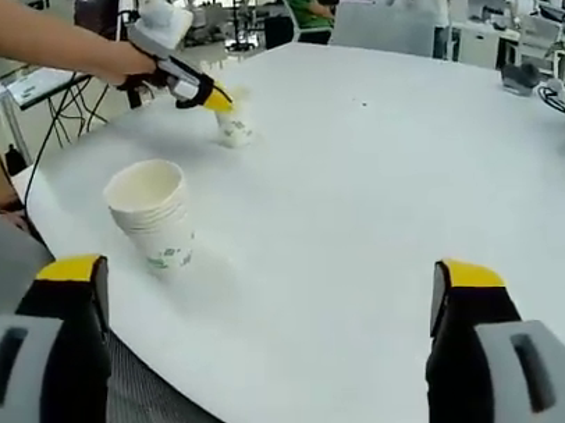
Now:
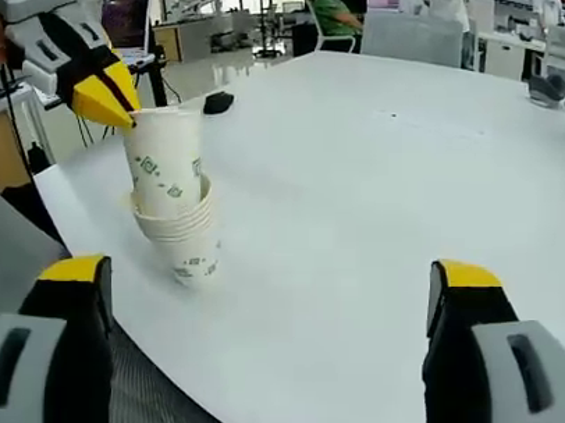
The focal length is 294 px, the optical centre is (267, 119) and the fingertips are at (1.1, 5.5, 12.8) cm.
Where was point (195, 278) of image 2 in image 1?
[171, 270]
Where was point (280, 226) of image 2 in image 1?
[256, 216]
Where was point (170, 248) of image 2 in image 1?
[145, 239]
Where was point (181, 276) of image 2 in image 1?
[157, 267]
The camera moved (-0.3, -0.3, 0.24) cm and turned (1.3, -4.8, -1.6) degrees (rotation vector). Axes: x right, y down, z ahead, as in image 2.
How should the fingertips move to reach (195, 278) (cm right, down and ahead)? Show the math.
In image 1: (171, 270)
Lens distortion: too large to triangulate
Estimated depth ~ 24.6 cm
Right of the camera ~ -6.9 cm
Down from the camera ~ 15.3 cm
From the fingertips = (right, down, depth) - fingertips = (-6.9, 15.3, 24.6) - (1.1, 5.5, 12.8) = (-8.0, 9.8, 11.8) cm
If I closed now, would that point be between the fingertips? no
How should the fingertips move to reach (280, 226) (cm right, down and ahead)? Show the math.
In image 1: (256, 216)
Lens distortion: small
Corrected for the turn = (256, 216) rotated by (-1.3, 4.8, 1.6) degrees = (278, 223)
Parallax in y = 223 - 226 = -3 px, too small to triangulate
Estimated depth ~ 33.1 cm
Right of the camera ~ 1.5 cm
Down from the camera ~ 12.6 cm
From the fingertips = (right, down, depth) - fingertips = (1.5, 12.6, 33.1) - (1.1, 5.5, 12.8) = (0.4, 7.1, 20.3) cm
If I closed now, would that point be between the fingertips? no
